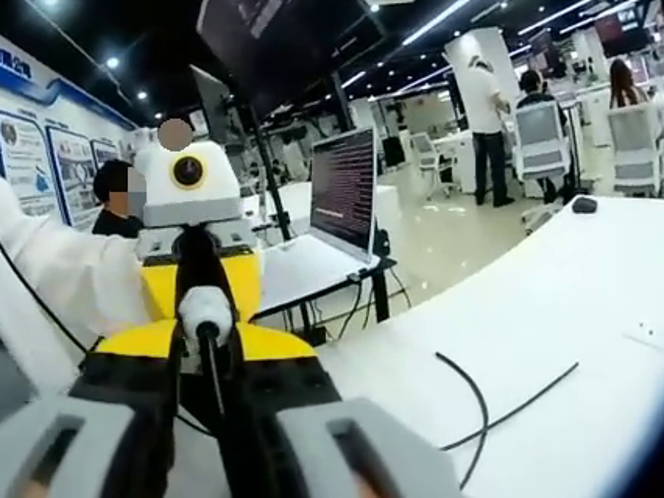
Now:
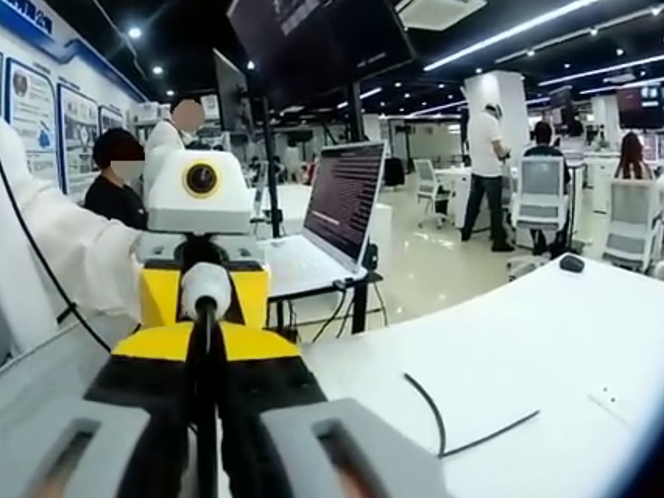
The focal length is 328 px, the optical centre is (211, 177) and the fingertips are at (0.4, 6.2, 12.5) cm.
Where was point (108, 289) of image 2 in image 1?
[119, 306]
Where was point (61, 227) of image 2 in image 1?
[65, 254]
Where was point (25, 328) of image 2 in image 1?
[43, 376]
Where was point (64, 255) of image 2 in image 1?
[72, 283]
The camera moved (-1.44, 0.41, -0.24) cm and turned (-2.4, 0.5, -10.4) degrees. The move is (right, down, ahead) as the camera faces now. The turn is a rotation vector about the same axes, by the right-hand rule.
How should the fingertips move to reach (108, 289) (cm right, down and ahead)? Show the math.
Same point in image 1: (119, 306)
Lens distortion: too large to triangulate
Depth by eye ≈ 31.4 cm
Right of the camera ≈ -10.6 cm
Down from the camera ≈ 11.6 cm
Offset = (right, down, depth) - fingertips = (-10.6, 11.6, 31.4) - (0.4, 6.2, 12.5) = (-11.0, 5.4, 18.9) cm
Between the fingers? no
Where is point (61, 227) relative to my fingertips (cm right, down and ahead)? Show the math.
Same point in image 1: (65, 254)
Lens distortion: too large to triangulate
Depth by eye ≈ 33.4 cm
Right of the camera ≈ -16.5 cm
Down from the camera ≈ 5.5 cm
Offset = (right, down, depth) - fingertips = (-16.5, 5.5, 33.4) - (0.4, 6.2, 12.5) = (-16.9, -0.7, 20.9) cm
Between the fingers? no
